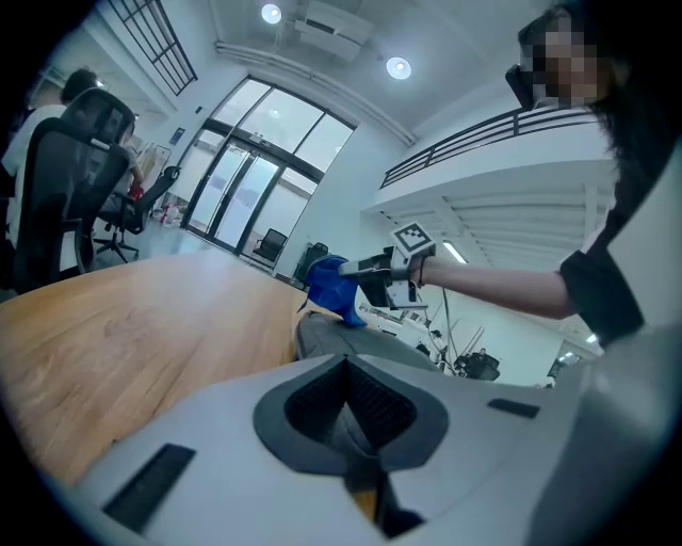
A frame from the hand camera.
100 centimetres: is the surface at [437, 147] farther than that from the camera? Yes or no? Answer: Yes.
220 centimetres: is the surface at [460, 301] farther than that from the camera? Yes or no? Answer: Yes.
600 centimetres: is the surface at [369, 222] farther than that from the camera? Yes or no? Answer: No.
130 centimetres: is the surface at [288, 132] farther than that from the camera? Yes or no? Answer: Yes.
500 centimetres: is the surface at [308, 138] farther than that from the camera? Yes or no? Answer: No.
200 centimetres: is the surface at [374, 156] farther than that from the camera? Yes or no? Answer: Yes.
